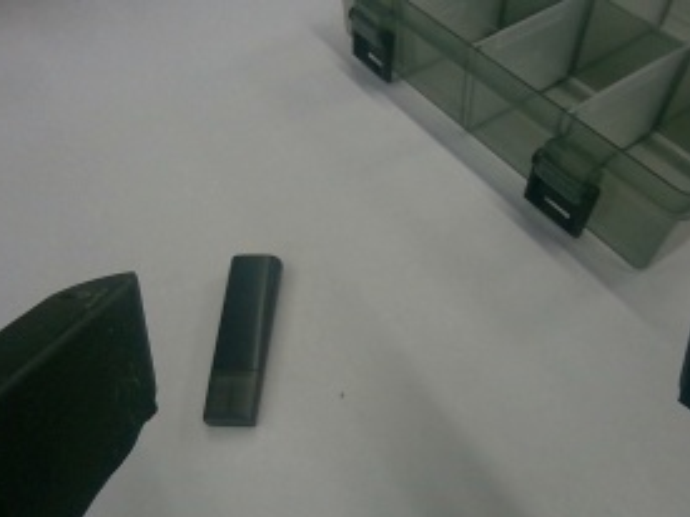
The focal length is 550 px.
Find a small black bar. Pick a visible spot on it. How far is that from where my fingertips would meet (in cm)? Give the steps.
Where the fingertips would meet: pixel (421, 332), depth: about 11.2 cm
Small black bar: pixel (237, 377), depth: about 17.1 cm
Forward = object depth - fingertip depth = 17.1 - 11.2 = 5.9 cm
Right of the fingertips: about -5.3 cm
Down from the fingertips: about 1.8 cm
Distance = sqrt(forward^2 + right^2 + down^2) = sqrt(5.9^2 + (-5.3)^2 + 1.8^2) = 8.1 cm
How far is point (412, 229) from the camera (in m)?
0.21
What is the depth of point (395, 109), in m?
0.25
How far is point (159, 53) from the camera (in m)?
0.28
